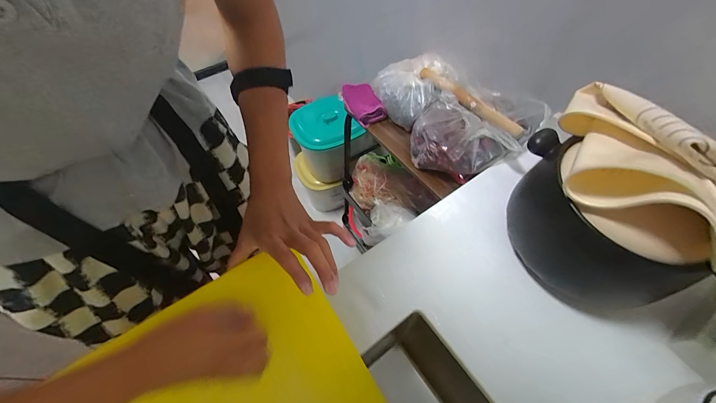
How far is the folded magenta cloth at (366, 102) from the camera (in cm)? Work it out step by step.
Endpoints: (347, 83), (373, 123)
Real size ≈ 11.4 cm
Apparent size = √((373 − 347)² + (123 − 83)²) = 48 px
Focal length ≈ 300 px
Distance = focal length × real size ÷ apparent size = 300 × 11.4 ÷ 48 = 71.2 cm
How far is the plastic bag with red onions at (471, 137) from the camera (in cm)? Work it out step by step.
Endpoints: (410, 145), (521, 145)
Real size ≈ 23.1 cm
Apparent size = 521 − 410 = 111 px
Distance = focal length × real size ÷ apparent size = 300 × 23.1 ÷ 111 = 62.4 cm
